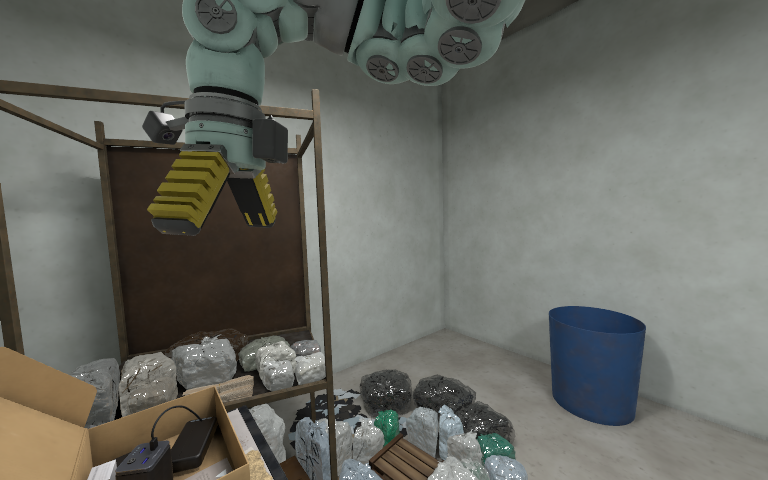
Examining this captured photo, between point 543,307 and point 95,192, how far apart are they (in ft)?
9.797

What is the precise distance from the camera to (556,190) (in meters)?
2.259

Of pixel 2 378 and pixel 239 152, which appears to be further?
pixel 2 378

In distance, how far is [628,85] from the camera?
1.885m

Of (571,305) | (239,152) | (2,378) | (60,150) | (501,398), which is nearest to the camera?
(239,152)

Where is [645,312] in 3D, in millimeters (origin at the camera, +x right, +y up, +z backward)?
(1690, -469, -1908)

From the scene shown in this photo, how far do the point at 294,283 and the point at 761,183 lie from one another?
249.8cm

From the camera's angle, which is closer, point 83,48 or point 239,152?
point 239,152

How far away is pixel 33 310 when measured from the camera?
4.421 ft

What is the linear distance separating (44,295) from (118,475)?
141.5 centimetres

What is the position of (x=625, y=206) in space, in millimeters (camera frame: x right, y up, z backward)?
(1591, 221, -1945)

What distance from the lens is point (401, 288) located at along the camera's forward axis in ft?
9.172

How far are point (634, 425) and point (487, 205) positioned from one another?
1.790 m

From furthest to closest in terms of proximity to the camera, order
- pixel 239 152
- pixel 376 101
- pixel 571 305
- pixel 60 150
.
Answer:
pixel 376 101, pixel 571 305, pixel 60 150, pixel 239 152

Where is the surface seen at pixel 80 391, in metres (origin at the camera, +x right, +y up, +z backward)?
(-0.628, -0.314, -0.611)

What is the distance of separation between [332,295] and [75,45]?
1952mm

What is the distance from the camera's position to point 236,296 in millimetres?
1552

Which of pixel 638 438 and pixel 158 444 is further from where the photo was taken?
pixel 638 438

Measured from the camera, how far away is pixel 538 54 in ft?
7.489

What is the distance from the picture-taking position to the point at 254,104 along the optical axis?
0.921 ft

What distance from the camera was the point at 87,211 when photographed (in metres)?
1.443

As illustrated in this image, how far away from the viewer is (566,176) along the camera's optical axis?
86.58 inches

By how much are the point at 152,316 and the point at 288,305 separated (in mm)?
625
